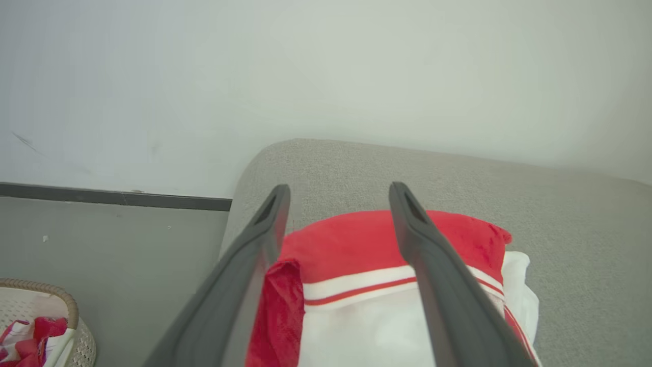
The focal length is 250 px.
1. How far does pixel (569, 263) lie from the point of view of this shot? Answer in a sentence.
Relative to the camera, pixel (569, 263) sits at a depth of 26.1 cm.
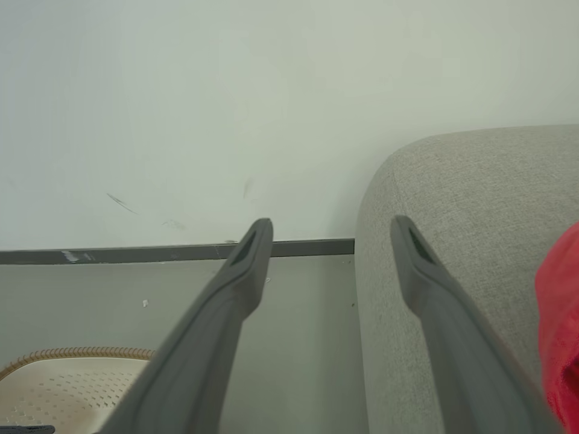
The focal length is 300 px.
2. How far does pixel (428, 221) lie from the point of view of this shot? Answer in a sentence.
Relative to the camera, pixel (428, 221) sits at a depth of 22.0 cm.
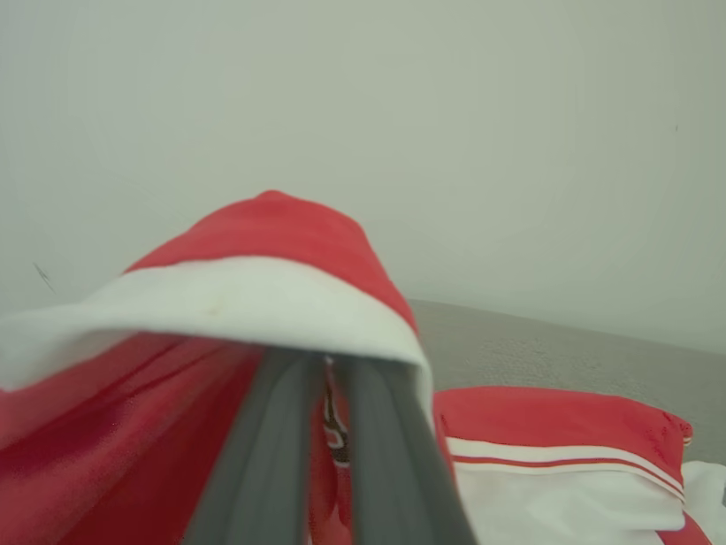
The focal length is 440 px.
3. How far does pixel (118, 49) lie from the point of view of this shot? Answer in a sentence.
Relative to the camera, pixel (118, 49) sits at a depth of 47.3 cm.
